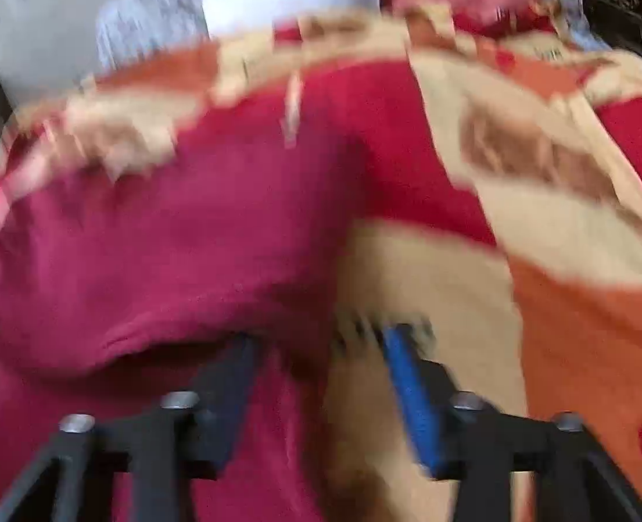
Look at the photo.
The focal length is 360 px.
Tell me the distance from the camera to the spot at pixel column 418, row 137. In millimetres, please. A rough figure will do. Leave out the unit.
Answer: 274
Can you tell me whether the spot at pixel column 150, row 107 or the blanket at column 588, row 302 is closer to the camera?
Answer: blanket at column 588, row 302
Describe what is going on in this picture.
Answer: A black two-fingered gripper, with a blue pad visible on one finger, is close to a piece of plain maroon cloth. Beneath and behind it is a patterned cloth in red, orange and cream. The picture is blurry, and other fabrics are partly visible along the top.
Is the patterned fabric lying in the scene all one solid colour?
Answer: No, it has patches of several different colours.
I'm trying to figure out if the spot at pixel column 577, row 392 or the spot at pixel column 325, row 50 is closer to the camera. Which?
Answer: spot at pixel column 577, row 392
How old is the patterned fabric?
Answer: Can't tell from the photo.
distance from the blanket at column 588, row 302 to the spot at pixel column 38, row 143? In millimetres, please. A rough figure will do. Leave out the unit.
Answer: 672
